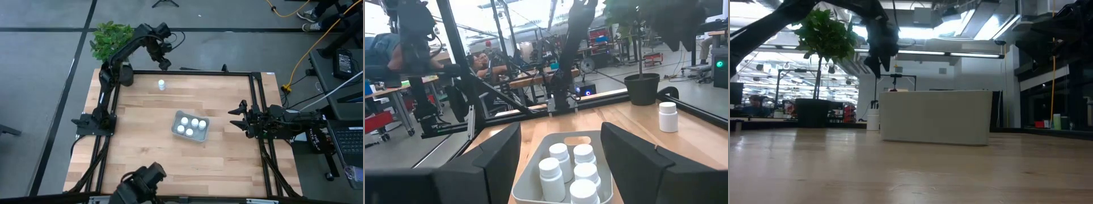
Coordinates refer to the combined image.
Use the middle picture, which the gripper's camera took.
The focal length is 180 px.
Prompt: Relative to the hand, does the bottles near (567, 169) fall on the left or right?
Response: The bottles near (567, 169)? right.

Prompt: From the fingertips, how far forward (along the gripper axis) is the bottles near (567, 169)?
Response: 199 mm more.

